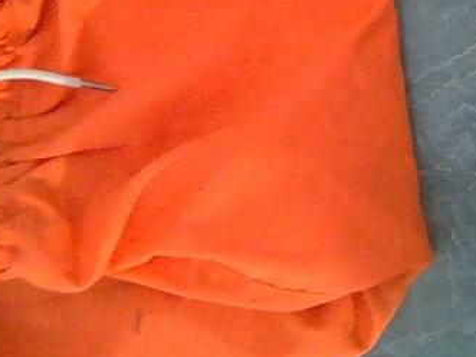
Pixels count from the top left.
Prompt: To line up with the white drawstring at 7,75, should the gripper head left or head right?
Response: left

Prompt: Is moving the gripper left a move toward the heaped bright orange cloth shorts at 187,243? Reply YES or NO.
Response: YES

Prompt: Image question: is the white drawstring at 7,75 up or down from the heaped bright orange cloth shorts at 187,243?
Response: up

